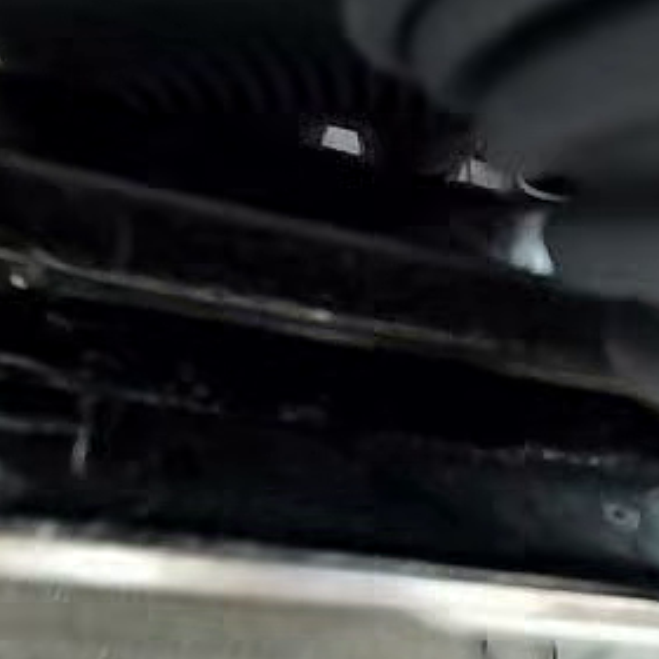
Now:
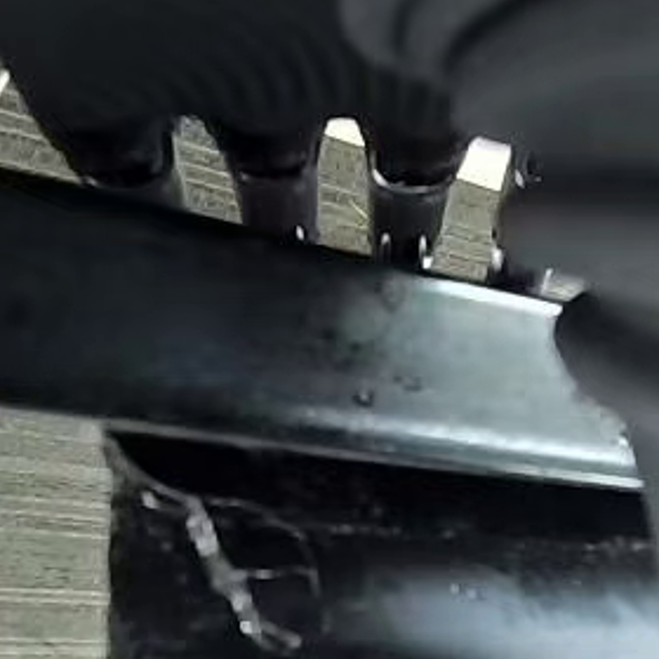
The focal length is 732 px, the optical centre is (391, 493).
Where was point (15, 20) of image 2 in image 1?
on the gripper
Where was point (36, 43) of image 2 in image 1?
on the gripper
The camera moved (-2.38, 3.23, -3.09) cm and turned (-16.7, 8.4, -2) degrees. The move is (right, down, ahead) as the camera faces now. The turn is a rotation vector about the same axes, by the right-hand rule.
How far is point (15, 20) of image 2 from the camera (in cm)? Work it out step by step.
Match in image 1: it moves with the camera, so can't triangulate
Depth ≈ 6.6 cm
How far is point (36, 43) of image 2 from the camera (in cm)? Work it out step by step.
Match in image 1: it moves with the camera, so can't triangulate
Depth ≈ 6.9 cm
